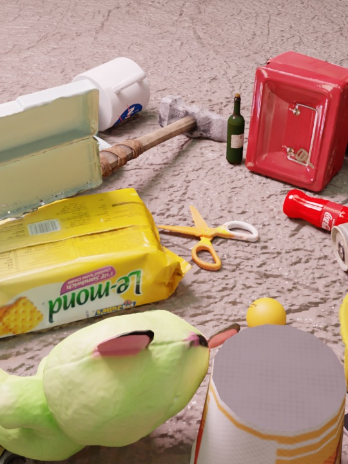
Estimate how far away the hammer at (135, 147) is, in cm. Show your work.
Edge pixels: (99, 158), (227, 119)
Real size across the view ≈ 18.4 cm
Apparent size = √((227 − 99)² + (158 − 119)²) = 134 px
Focal length ≈ 590 px
Distance = focal length × real size / apparent size = 590 × 18.4 / 134 = 81.0 cm
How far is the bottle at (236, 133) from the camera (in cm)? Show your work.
Edge pixels: (238, 93), (233, 164)
Real size across the view ≈ 10.2 cm
Apparent size = √((238 − 233)² + (164 − 93)²) = 71 px
Distance = focal length × real size / apparent size = 590 × 10.2 / 71 = 84.8 cm
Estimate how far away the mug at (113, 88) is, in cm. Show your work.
Edge pixels: (72, 79), (148, 101)
Real size across the view ≈ 12.4 cm
Apparent size = √((148 − 72)² + (101 − 79)²) = 79 px
Distance = focal length × real size / apparent size = 590 × 12.4 / 79 = 92.6 cm
